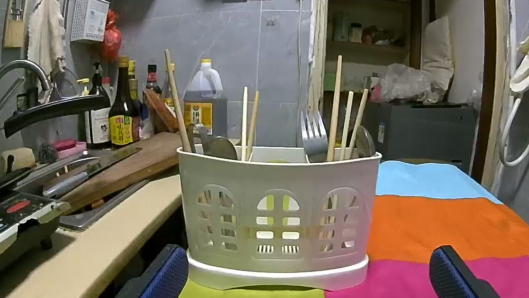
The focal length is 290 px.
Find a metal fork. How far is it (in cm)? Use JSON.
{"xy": [314, 136], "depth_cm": 30.0}
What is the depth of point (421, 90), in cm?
132.7
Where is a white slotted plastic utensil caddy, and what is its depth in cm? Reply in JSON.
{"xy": [278, 212], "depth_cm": 23.7}
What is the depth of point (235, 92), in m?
0.886
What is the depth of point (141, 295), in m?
0.073
